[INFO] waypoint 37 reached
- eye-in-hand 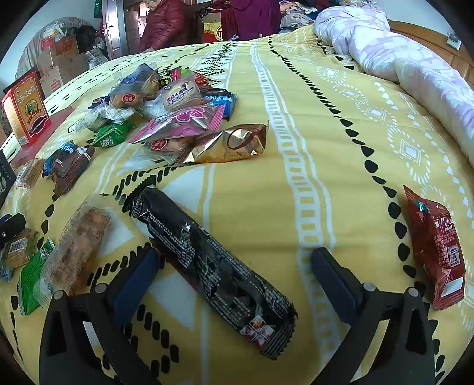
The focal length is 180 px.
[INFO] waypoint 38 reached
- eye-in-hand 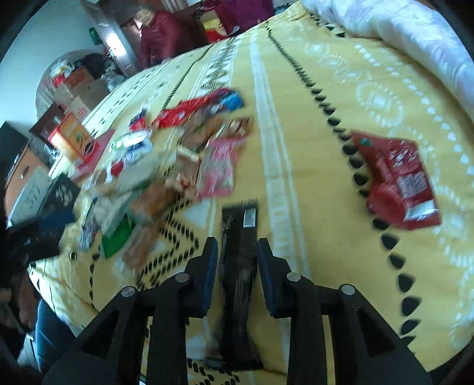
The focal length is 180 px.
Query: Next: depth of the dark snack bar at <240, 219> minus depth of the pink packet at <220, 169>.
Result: -3.6 centimetres
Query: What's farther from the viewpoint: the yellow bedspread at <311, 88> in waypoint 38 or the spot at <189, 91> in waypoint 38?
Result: The spot at <189, 91> in waypoint 38
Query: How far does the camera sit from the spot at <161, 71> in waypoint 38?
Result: 68.1 centimetres
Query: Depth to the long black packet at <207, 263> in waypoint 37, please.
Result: 8.1 centimetres
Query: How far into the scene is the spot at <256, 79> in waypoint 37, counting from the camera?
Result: 27.9 centimetres
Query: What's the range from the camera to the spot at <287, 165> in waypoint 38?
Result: 18.1 centimetres
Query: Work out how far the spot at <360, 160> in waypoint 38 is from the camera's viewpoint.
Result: 15.6 centimetres
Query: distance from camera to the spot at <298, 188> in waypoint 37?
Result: 12.3 centimetres
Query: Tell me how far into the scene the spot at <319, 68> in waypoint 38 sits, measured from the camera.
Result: 27.7 centimetres
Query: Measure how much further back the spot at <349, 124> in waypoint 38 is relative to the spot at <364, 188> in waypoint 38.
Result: 4.1 centimetres
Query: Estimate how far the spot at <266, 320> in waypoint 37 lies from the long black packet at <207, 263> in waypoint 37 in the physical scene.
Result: 3.8 centimetres
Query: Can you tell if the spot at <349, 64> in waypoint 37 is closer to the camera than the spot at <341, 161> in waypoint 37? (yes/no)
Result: No
